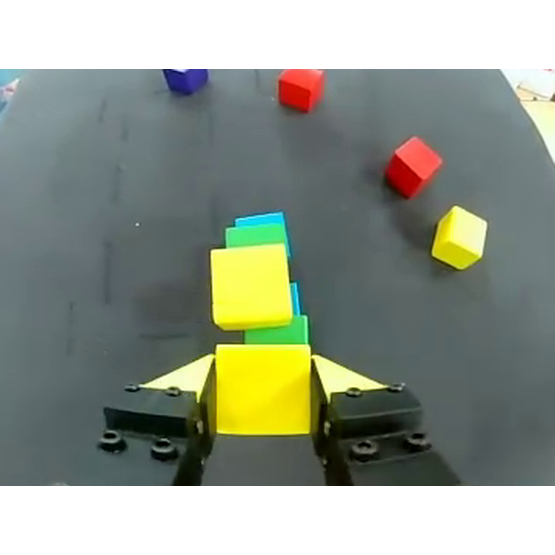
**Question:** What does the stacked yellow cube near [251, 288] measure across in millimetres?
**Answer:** about 31 millimeters

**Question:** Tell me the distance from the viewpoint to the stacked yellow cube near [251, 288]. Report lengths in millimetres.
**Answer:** about 128 millimeters

